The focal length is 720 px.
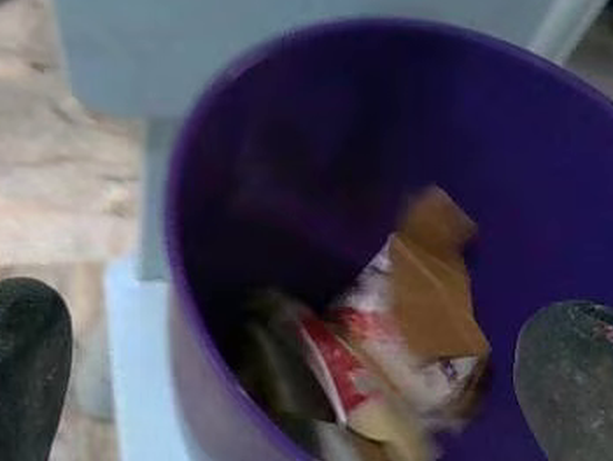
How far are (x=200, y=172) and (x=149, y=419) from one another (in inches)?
10.16

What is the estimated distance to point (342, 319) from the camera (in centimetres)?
54.8

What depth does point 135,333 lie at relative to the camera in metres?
0.58

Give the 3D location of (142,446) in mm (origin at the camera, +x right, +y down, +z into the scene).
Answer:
(-123, 161, 517)

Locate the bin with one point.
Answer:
(256, 197)

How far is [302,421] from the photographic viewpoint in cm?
47.8

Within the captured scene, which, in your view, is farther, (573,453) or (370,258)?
(370,258)

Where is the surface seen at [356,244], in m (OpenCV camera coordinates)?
(0.034, 0.010, 0.517)

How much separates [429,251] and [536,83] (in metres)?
0.14

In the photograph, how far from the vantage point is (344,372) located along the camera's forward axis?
509 millimetres

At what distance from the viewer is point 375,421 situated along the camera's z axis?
0.50m

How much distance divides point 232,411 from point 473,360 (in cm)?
28.3

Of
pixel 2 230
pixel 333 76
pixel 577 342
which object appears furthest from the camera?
pixel 2 230

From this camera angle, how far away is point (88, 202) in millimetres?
970

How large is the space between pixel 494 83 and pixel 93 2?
23.4 centimetres

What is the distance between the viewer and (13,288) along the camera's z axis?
96mm

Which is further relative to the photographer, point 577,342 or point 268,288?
point 268,288

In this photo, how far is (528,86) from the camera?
0.41 m
